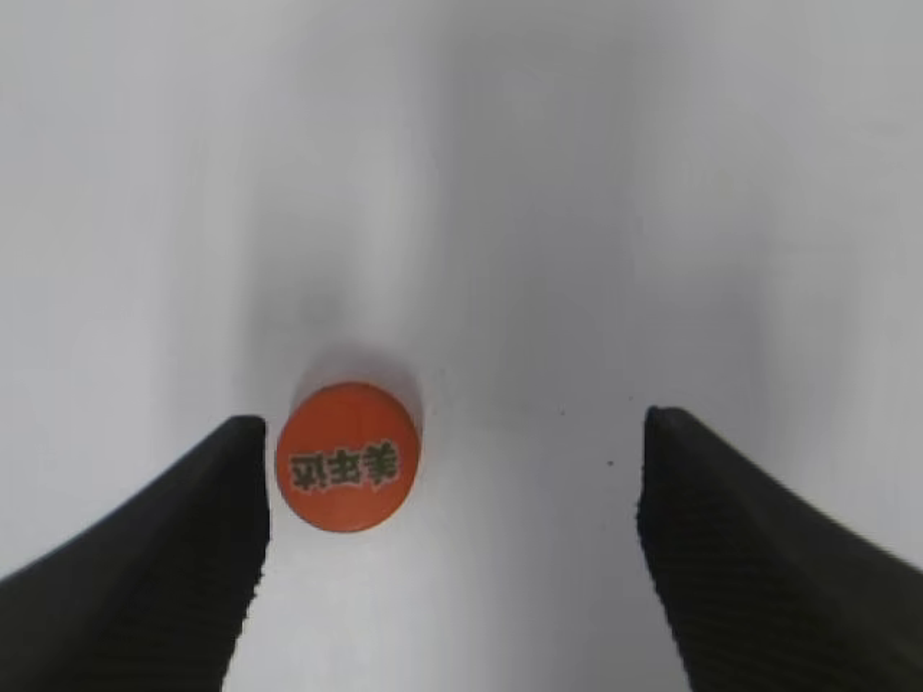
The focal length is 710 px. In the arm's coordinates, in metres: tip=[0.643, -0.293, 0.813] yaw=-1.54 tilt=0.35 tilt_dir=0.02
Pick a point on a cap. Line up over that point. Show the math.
Cap: at (348, 456)
Spot straight below the gripper: (454, 428)
Error right in the picture: about -0.021 m
Error up in the picture: about -0.001 m
Picture right, in the arm's axes = (cos(yaw), sin(yaw)) = (cos(-1.54), sin(-1.54)) = (0.031, -1.000)
Picture up, in the arm's axes = (-sin(yaw), cos(yaw)) = (1.000, 0.031)
Move = error right * picture right + error up * picture up = -0.021 * (0.031, -1.000) + (-0.001) * (1.000, 0.031) = (-0.002, 0.021) m
Target = tip + move = (0.643, -0.293) + (-0.002, 0.021) = (0.641, -0.272) m
Distance to move = sqrt((-0.002)^2 + 0.021^2) = 0.021 m
Lined up already (within 0.02 m)? 0.021 >= 0.02, so no
